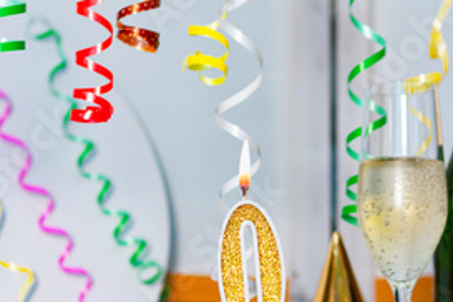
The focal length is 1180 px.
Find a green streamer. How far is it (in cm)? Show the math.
Position in the image: (87, 153)
Edges: (34, 24), (146, 282)
Apparent size = √((146 - 34)² + (282 - 24)²) = 281 px
True size ≈ 21.9 cm
Distance = focal length · true size / apparent size = 1180 · 21.9 / 281 = 92.0 cm
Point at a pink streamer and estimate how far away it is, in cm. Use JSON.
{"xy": [47, 213], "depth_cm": 90.0}
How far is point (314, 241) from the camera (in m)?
1.01
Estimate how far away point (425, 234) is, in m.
0.69
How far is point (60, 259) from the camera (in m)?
0.90
